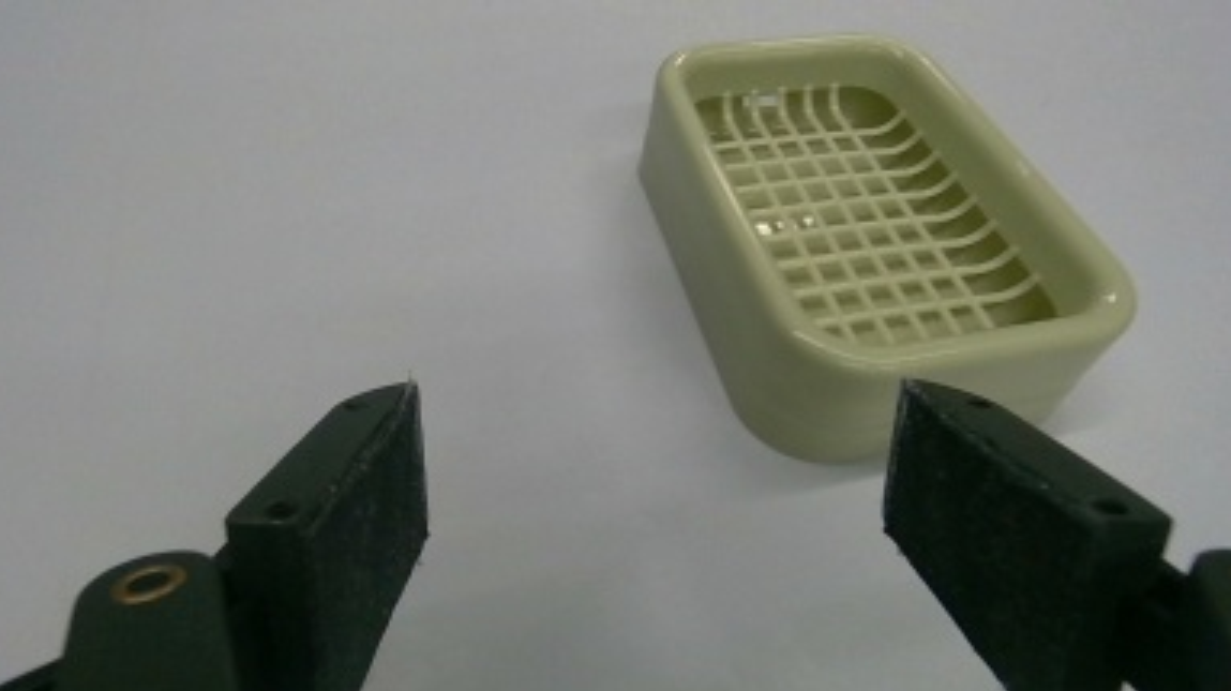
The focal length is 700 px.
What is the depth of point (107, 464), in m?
0.153
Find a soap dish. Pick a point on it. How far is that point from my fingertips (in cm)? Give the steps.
Where the fingertips would meet: at (644, 432), depth ≈ 11.4 cm
Soap dish: at (885, 255), depth ≈ 17.7 cm
Forward = object depth - fingertip depth = 17.7 - 11.4 = 6.3 cm
Right of the fingertips ≈ 6.7 cm
Down from the fingertips ≈ -4.1 cm
Straight-line distance = sqrt(forward^2 + right^2 + down^2) = sqrt(6.3^2 + 6.7^2 + (-4.1)^2) = 10.1 cm
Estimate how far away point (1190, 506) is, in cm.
15.6
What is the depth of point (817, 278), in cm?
17.1
